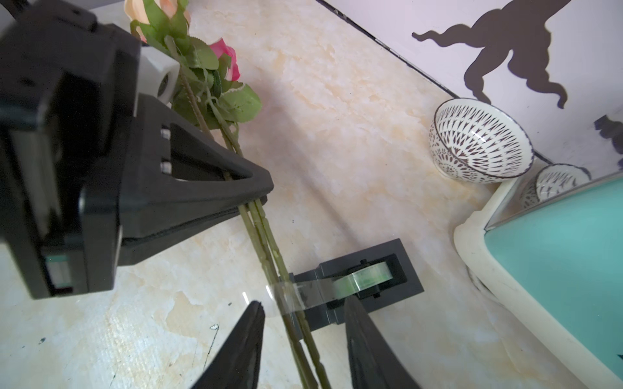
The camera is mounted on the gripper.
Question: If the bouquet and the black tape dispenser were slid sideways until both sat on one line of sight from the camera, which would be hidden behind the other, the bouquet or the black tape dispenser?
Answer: the black tape dispenser

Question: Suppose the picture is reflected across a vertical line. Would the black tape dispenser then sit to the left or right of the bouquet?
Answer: left

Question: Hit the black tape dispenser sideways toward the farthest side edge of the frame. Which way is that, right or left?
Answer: left

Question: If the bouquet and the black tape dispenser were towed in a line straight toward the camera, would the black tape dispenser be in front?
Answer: no

